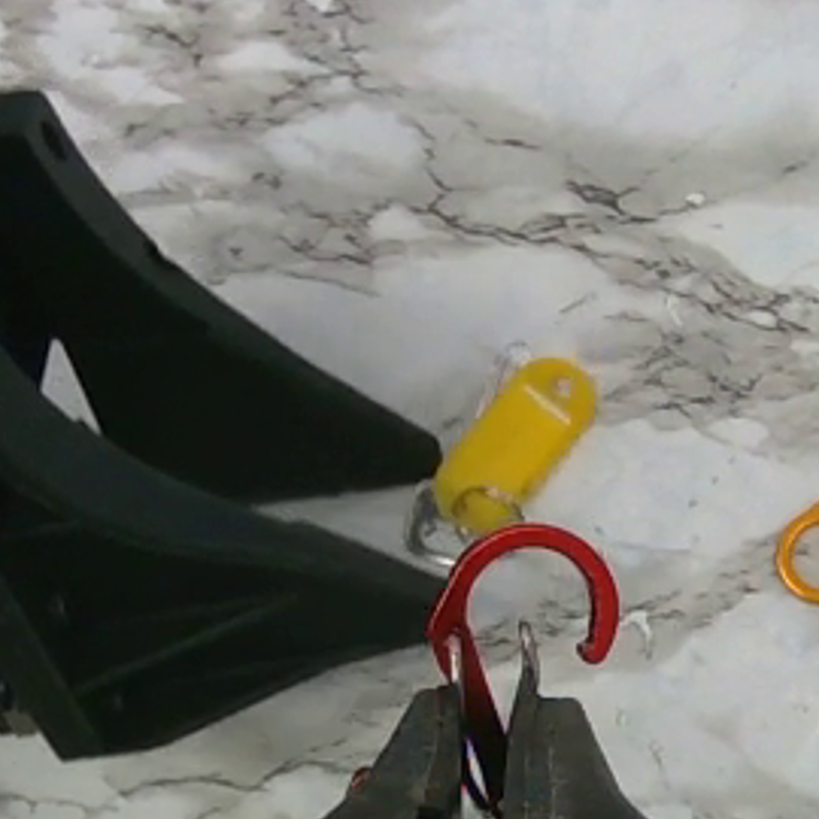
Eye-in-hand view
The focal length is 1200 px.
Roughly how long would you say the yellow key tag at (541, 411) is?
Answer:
4.9 cm.
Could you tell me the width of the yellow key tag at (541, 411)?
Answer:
2.2 cm.
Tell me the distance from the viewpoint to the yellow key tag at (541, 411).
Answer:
29.3 cm.
